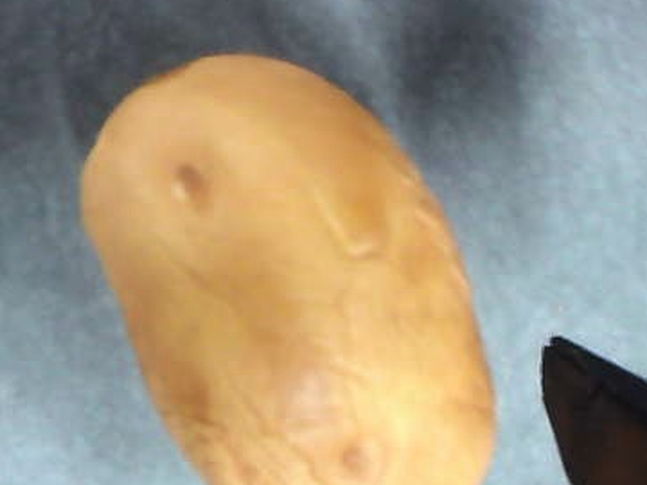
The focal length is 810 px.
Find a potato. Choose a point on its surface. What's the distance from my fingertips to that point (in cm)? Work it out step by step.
Where the fingertips would meet: pixel (270, 369), depth: about 13.3 cm
Potato: pixel (293, 313), depth: about 11.5 cm
Ahead = object depth - fingertip depth = 11.5 - 13.3 = -1.8 cm
Right of the fingertips: about 0.3 cm
Down from the fingertips: about -1.1 cm
Straight-line distance = sqrt(ahead^2 + right^2 + down^2) = sqrt((-1.8)^2 + 0.3^2 + (-1.1)^2) = 2.1 cm
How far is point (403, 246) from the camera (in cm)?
12.2
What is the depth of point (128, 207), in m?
0.13
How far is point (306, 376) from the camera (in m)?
0.11
